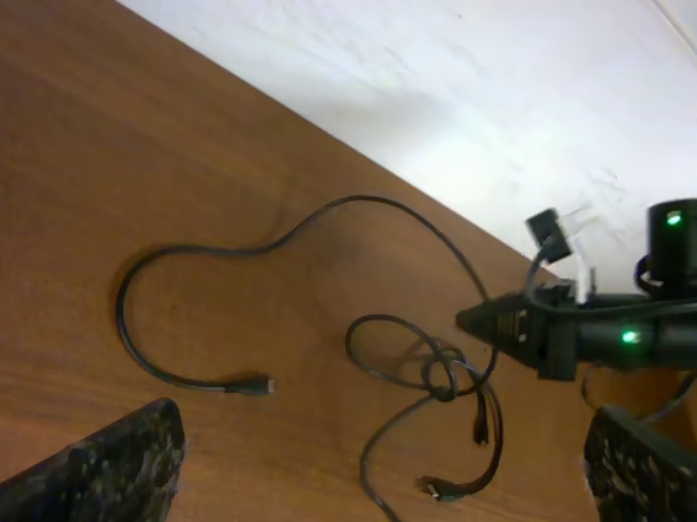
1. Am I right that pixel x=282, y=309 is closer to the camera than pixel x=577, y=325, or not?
no
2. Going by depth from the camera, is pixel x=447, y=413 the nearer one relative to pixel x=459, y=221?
yes
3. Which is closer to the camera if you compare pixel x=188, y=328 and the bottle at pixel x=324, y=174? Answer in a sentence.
I'd need a view that shows the bottle, and this one doesn't.
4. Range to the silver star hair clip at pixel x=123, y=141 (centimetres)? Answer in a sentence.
I don't see any silver star hair clip in this image.
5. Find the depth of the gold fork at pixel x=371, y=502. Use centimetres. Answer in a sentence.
I don't see a gold fork.
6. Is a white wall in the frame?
yes
